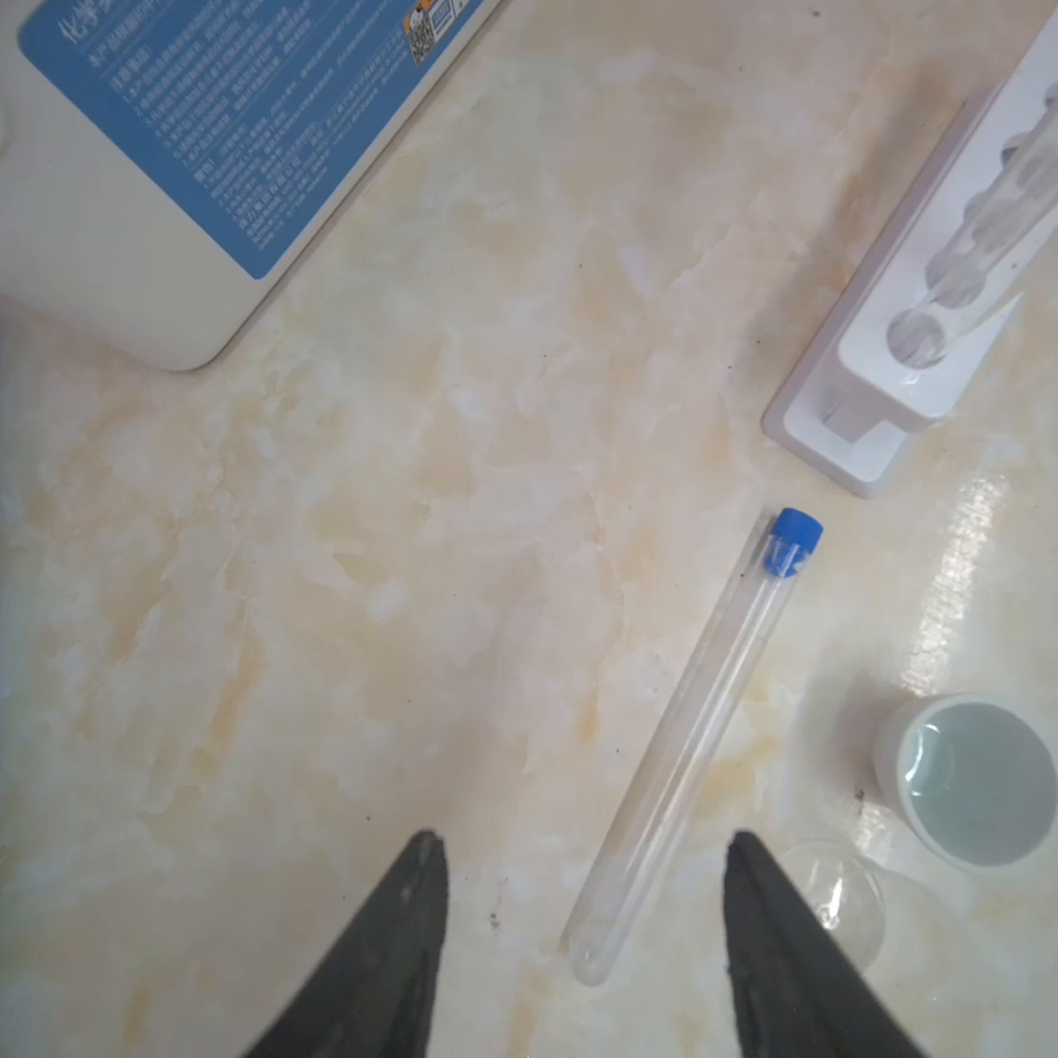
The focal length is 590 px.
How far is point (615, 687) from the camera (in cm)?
21.1
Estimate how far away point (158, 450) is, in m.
0.239
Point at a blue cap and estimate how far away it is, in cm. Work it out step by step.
Pixel: (797, 533)
Endpoints: (775, 574), (805, 514)
Span in pixels = sqrt((805 - 775)^2 + (574 - 514)^2) = 67 px
Actual span ≈ 2.2 cm
Distance from the camera = focal length * actual span / span in pixels = 590 * 2.2 / 67 = 19.4 cm
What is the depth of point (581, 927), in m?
0.199
